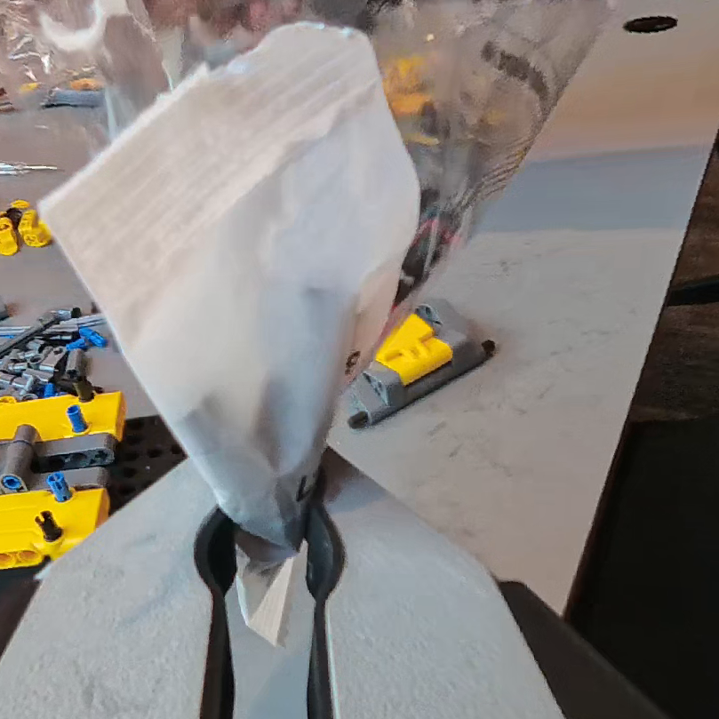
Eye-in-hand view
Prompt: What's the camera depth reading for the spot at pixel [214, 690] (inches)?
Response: It's about 2.8in away.

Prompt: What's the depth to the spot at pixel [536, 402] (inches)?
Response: It's 10.8in away.

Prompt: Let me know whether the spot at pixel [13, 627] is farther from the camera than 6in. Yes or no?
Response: no

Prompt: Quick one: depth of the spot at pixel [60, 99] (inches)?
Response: I'd estimate 24.9in.

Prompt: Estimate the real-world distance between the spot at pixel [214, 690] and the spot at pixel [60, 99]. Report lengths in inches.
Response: Just about 25.9in.

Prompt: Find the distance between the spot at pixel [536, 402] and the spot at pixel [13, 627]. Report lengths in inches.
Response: It's about 8.8in.

